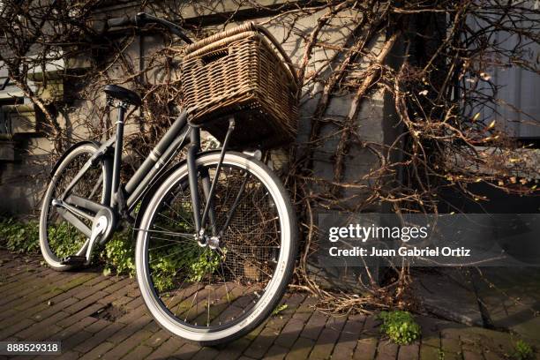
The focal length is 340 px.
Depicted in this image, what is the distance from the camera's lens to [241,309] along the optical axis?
2.40 metres

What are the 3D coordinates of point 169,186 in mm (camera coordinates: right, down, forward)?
(-630, 42, 2139)

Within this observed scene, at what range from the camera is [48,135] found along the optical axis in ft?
12.7

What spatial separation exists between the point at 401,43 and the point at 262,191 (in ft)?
5.47

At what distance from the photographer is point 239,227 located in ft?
9.00

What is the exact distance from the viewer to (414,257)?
2.60 m

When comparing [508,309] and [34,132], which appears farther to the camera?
[34,132]

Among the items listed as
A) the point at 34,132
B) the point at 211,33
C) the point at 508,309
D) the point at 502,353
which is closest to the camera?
the point at 502,353

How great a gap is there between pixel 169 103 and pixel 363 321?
249cm

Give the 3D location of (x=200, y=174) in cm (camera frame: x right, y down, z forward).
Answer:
(-44, -4, 216)

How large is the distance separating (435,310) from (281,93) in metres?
1.84

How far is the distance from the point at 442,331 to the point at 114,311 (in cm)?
219

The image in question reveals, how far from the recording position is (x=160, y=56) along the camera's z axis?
3.26 m

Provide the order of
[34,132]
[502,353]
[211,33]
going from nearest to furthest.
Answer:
1. [502,353]
2. [211,33]
3. [34,132]

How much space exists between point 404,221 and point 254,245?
117cm

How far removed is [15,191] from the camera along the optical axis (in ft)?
13.7

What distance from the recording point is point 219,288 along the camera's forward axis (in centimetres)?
272

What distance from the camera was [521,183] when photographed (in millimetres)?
2168

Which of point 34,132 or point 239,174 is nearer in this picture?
point 239,174

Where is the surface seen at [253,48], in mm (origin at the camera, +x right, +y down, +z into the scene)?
(-82, -659, 1710)

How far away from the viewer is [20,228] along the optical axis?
388cm

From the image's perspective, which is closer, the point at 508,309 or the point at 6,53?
the point at 508,309

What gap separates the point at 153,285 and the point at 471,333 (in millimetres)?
1999
